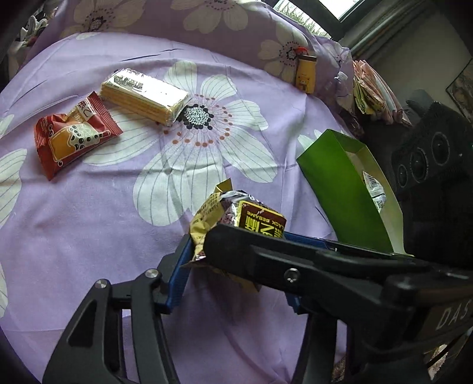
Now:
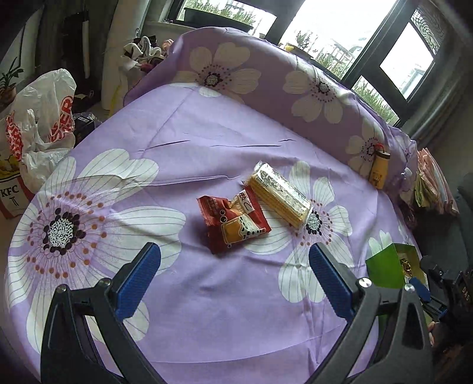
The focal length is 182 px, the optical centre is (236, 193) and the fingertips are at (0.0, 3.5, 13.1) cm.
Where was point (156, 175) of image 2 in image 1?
[9, 125]
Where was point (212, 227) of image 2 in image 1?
[43, 149]
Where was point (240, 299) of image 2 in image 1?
[78, 231]
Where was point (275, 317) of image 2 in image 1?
[134, 253]
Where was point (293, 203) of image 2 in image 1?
[155, 96]
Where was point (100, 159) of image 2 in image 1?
out of view
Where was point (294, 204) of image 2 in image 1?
[158, 97]
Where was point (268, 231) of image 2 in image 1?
[117, 134]
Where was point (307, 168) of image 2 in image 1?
[191, 66]
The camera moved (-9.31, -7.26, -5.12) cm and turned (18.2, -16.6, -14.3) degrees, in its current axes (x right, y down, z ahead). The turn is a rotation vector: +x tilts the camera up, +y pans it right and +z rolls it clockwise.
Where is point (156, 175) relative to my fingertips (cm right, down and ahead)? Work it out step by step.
Match in image 1: (9, 125)
Lens distortion: too large to triangulate
Depth by eye ≈ 19.3 cm
Right of the camera ≈ -9.2 cm
Down from the camera ≈ -2.0 cm
Offset = (right, down, depth) − fingertips = (-9.2, -2.0, 19.3) − (0.0, 3.5, 13.1) = (-9.2, -5.5, 6.2) cm
Between the fingers? no
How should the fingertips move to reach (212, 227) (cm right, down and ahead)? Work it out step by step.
Match in image 1: (43, 149)
Lens distortion: too large to triangulate
Depth by eye ≈ 18.0 cm
Right of the camera = (x − centre x) × depth ÷ focal length = (212 − 236) × 18.0 ÷ 182 = -2.4 cm
Down from the camera = (y − centre y) × depth ÷ focal length = (227 − 193) × 18.0 ÷ 182 = 3.4 cm
Offset = (right, down, depth) − fingertips = (-2.4, 3.4, 18.0) − (0.0, 3.5, 13.1) = (-2.4, -0.1, 4.9) cm
Between the fingers? no
